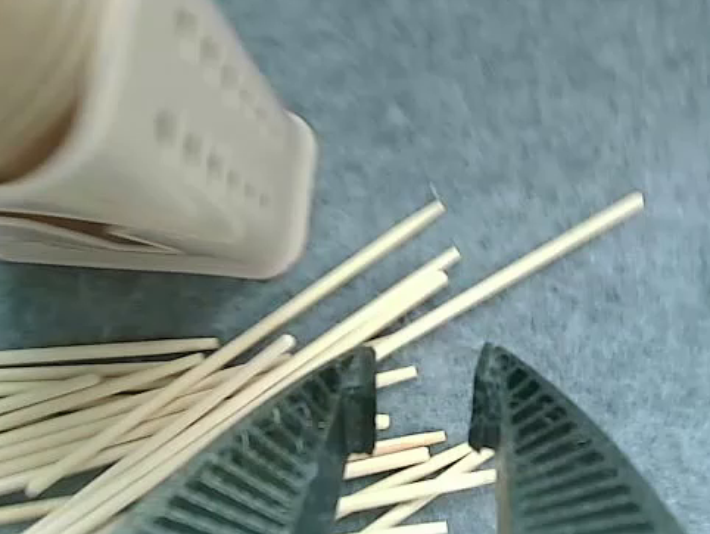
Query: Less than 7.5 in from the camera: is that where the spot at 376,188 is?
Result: No
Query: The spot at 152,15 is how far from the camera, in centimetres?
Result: About 14.0 cm from the camera.
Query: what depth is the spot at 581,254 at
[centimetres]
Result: Estimated at 25.9 cm.
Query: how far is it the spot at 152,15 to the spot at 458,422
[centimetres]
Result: approx 18.2 cm
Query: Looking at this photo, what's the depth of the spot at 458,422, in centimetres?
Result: Depth: 25.8 cm.
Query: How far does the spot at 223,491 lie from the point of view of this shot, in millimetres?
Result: I'd estimate 93 mm.
